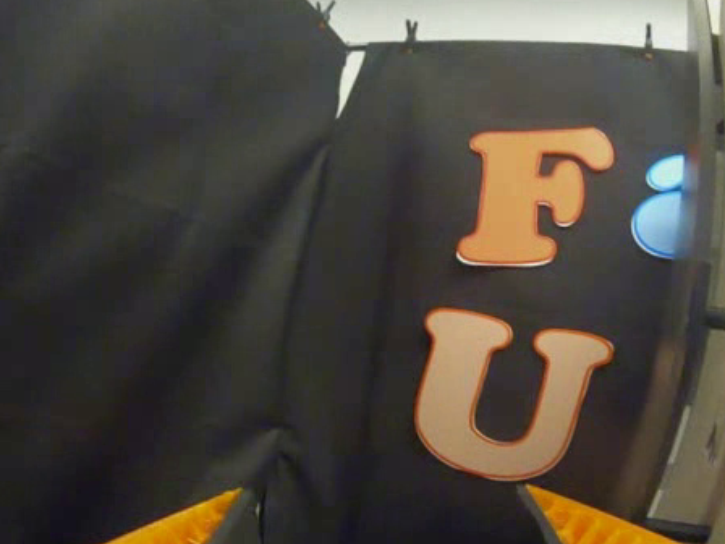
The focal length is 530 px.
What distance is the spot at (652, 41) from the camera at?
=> 830mm
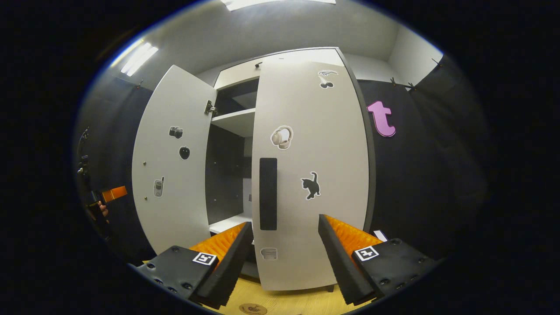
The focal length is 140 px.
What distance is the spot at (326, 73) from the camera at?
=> 318mm
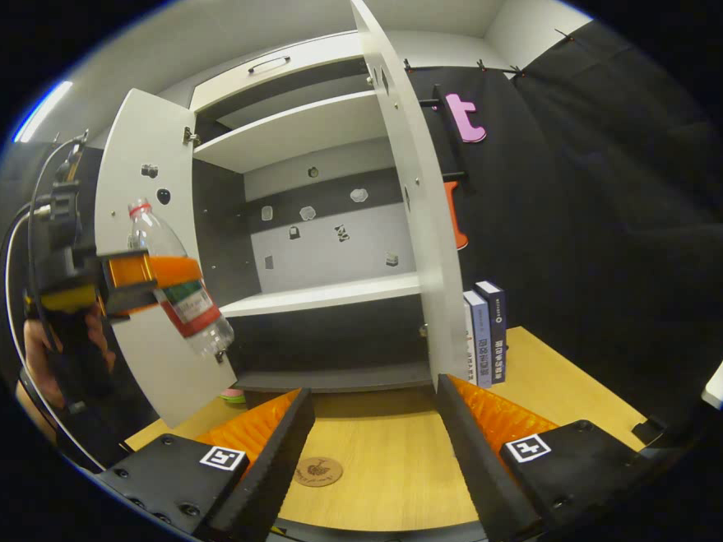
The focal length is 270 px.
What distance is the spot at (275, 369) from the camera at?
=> 668mm
